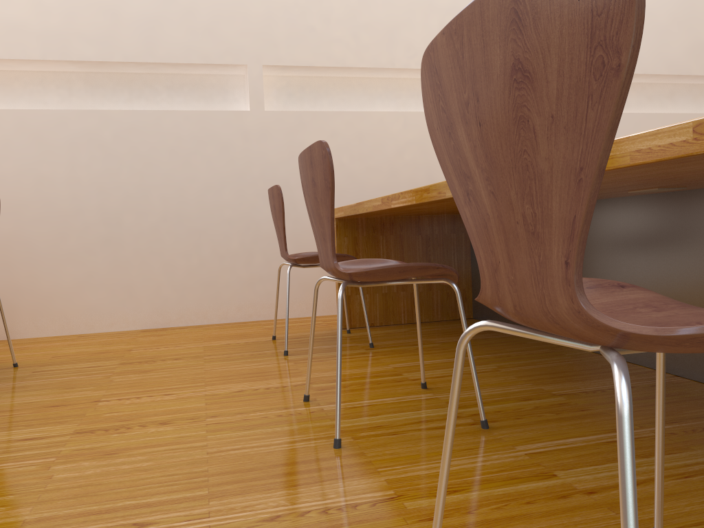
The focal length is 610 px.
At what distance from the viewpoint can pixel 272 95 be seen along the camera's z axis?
3.73m

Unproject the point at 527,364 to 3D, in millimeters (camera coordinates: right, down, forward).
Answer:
(603, 346, 2095)

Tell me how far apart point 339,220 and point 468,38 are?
2457 mm

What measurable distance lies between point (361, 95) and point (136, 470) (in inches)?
120

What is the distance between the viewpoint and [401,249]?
3124 mm

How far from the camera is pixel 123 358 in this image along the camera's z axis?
100 inches

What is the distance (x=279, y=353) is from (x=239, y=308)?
107 centimetres

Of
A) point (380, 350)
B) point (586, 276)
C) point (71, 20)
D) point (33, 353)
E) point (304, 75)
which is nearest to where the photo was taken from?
point (586, 276)

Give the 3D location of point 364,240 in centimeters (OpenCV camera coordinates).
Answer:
(6, -12, 308)

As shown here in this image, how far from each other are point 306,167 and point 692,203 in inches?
44.3

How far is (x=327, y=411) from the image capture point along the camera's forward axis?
1.64 metres

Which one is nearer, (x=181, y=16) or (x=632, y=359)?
(x=632, y=359)

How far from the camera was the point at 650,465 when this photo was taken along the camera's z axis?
1180 mm

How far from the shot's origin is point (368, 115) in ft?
12.0

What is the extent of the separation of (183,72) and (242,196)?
83 cm

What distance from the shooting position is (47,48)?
322 cm

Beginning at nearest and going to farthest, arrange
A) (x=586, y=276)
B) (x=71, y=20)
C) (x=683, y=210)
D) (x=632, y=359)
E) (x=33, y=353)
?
(x=683, y=210), (x=632, y=359), (x=586, y=276), (x=33, y=353), (x=71, y=20)

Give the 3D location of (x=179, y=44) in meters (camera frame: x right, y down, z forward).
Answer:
(-0.96, -1.22, 3.38)

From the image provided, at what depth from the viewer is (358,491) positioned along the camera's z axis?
1.12 meters

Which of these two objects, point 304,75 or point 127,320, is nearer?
point 127,320

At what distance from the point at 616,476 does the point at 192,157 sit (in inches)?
112

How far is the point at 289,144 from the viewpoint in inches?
140

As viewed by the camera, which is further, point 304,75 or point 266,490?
point 304,75
